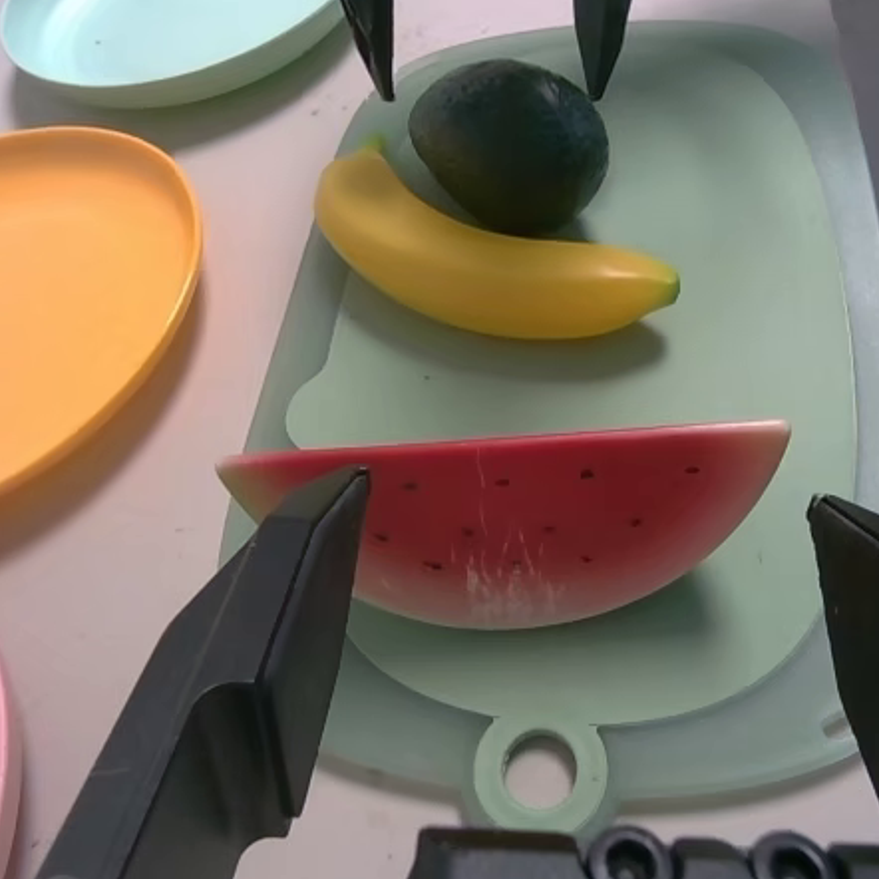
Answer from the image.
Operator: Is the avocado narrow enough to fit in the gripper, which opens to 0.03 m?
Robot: no
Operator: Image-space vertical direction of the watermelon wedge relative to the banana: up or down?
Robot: down
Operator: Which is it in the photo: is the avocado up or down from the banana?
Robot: up
